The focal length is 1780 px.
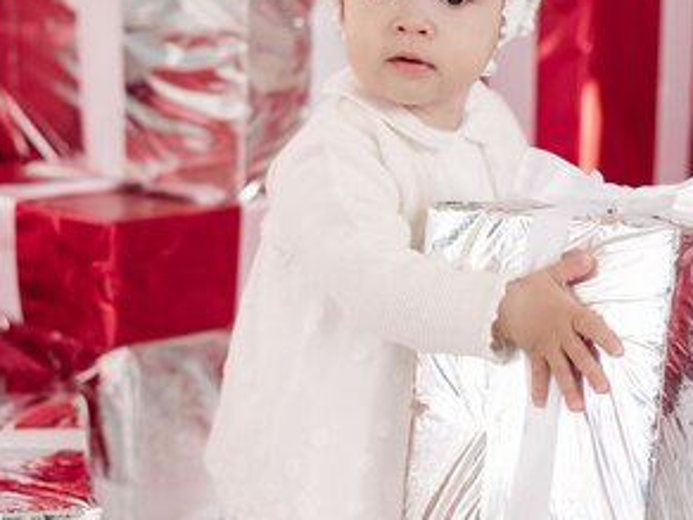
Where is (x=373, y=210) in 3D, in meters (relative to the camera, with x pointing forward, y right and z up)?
(1.29, 0.02, 0.04)

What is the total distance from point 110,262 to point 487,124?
37cm

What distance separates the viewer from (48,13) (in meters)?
1.77

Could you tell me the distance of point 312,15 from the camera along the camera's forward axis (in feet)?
5.43

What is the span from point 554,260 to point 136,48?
0.66 m

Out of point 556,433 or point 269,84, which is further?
point 269,84

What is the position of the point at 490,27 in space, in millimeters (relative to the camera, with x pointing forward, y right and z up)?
(1334, 108, 174)

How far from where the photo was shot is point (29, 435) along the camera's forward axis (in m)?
1.42

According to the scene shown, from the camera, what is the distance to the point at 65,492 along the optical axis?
4.27 feet

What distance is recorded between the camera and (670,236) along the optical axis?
3.68 ft

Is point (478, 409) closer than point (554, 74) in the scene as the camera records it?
Yes

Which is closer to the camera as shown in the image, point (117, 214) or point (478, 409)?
point (478, 409)

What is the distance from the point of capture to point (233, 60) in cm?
162

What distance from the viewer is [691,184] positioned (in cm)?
124

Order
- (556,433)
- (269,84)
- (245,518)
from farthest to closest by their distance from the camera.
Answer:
1. (269,84)
2. (245,518)
3. (556,433)

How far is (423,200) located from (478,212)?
16 centimetres

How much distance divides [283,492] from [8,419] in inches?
10.5

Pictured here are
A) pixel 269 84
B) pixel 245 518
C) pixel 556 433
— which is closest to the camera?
pixel 556 433

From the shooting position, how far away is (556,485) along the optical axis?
3.76 feet

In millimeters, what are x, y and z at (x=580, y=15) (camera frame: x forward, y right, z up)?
(1814, 238, 249)

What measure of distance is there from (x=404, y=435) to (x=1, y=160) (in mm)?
728

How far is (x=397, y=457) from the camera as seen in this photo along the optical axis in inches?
51.9

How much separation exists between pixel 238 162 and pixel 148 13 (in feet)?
0.57
